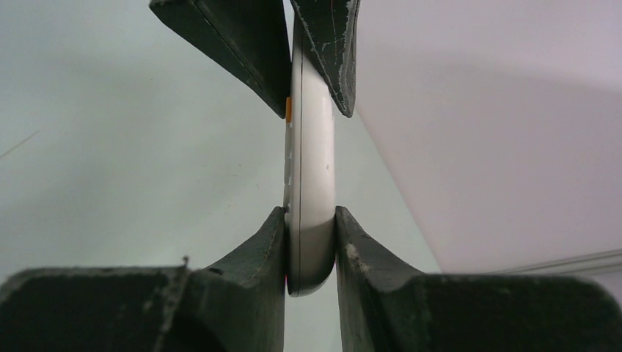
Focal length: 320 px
In terms of depth, which comes first from the camera: point (35, 138) or point (470, 230)?
point (35, 138)
Judge whether point (355, 222) lies more than 8.2 in away from the camera.
no
distance from camera to point (233, 164)?
about 14.8 in
I'd like to know the distance between point (233, 164) and point (502, 50).
about 23.0 in
I'd like the distance from the camera to point (502, 50).
about 24.6 in
Along the viewing direction, how far away is point (472, 118)?
about 27.5 in
